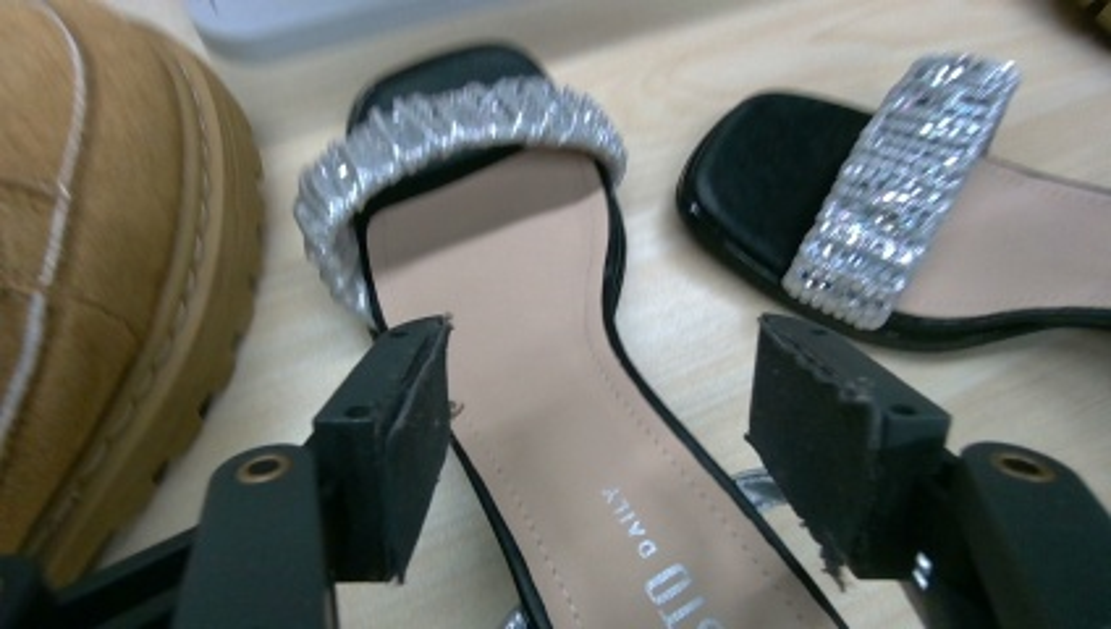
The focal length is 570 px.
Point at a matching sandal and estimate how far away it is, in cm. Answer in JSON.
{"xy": [824, 187], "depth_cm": 18.0}
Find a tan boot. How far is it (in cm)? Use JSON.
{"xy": [129, 155], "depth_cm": 13.2}
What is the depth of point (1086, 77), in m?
0.241
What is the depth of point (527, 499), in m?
0.136
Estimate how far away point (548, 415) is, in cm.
15.0
